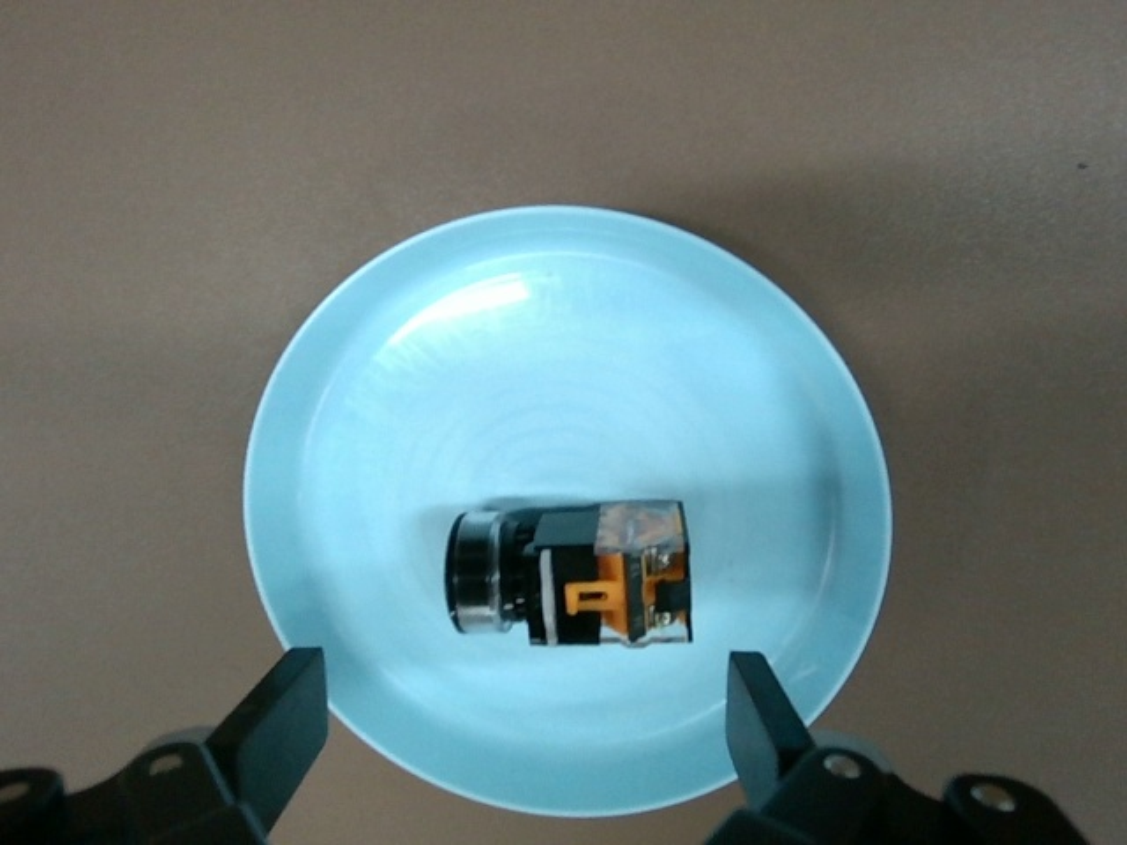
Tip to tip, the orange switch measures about 6.5 centimetres.
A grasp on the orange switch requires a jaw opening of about 3.9 centimetres.
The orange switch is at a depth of 17.8 centimetres.
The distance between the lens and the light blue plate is 19.7 centimetres.
